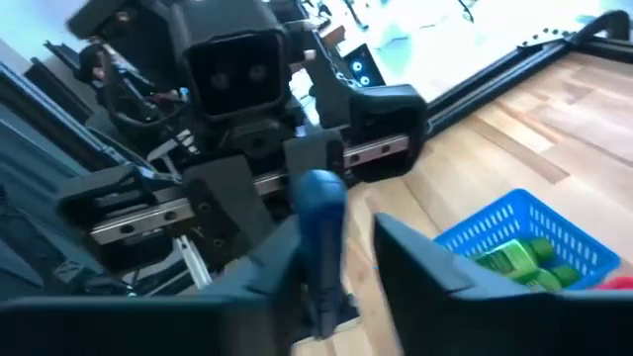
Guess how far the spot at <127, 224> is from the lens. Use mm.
Its depth is about 149 mm.
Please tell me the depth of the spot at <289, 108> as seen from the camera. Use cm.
It's 16.5 cm away.
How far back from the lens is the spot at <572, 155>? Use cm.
Roughly 39.6 cm.
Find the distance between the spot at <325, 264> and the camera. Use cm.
Approximately 7.6 cm.
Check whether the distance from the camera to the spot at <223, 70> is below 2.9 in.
No
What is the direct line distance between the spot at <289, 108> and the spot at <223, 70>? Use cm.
My estimate is 3.7 cm.
